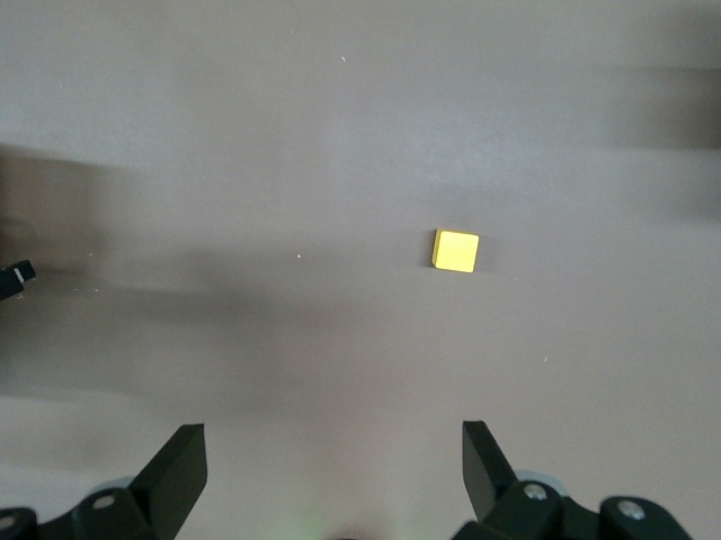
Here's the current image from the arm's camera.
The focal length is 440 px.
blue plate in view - false
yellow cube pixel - (455, 250)
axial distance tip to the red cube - no red cube in this image
